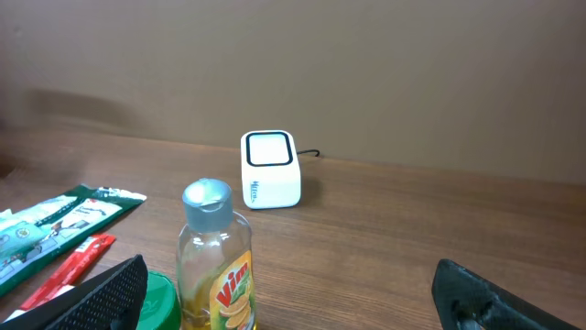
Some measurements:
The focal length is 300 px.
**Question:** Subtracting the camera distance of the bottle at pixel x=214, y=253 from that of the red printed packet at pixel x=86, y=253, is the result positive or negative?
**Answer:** positive

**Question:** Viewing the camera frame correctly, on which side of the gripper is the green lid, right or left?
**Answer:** left

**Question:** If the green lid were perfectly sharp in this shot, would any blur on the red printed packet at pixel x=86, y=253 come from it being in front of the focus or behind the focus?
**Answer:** behind the focus

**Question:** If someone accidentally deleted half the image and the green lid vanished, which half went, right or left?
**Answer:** left

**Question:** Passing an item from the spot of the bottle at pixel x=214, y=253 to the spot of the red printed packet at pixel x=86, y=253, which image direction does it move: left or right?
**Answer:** left

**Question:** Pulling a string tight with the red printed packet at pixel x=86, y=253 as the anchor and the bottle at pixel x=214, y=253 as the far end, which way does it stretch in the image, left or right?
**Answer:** right

